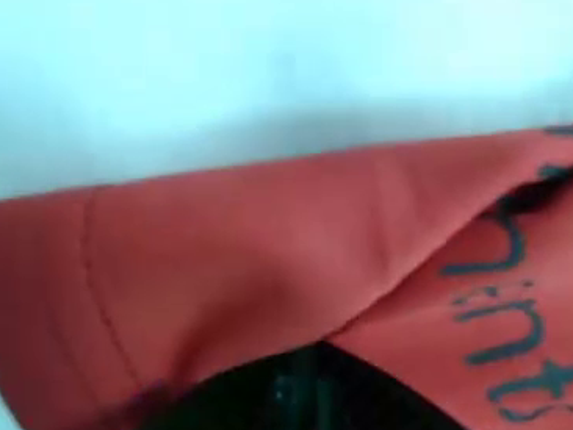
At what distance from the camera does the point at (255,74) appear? 11 centimetres
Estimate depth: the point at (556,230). 12 centimetres
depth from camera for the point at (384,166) 11 centimetres
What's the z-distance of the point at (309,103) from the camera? 11 centimetres
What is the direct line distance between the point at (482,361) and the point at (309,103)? 6 centimetres
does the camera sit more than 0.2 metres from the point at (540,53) no
